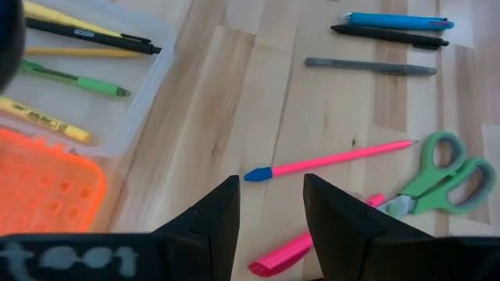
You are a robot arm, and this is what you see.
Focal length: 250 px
- shift to point the jaws at the black pen located at (424,42): Right by 19.3cm, then up by 6.6cm
- the pink highlighter located at (283,257) left or right of hand: Right
- the black pen located at (424,42) along-axis offset from fingertips: 22.3cm
- lateral gap from the gripper to the pink pencil located at (261,174): Left by 0.2cm
- the pink highlighter located at (283,257) vertical misalignment, end effector frame: Down by 10.0cm
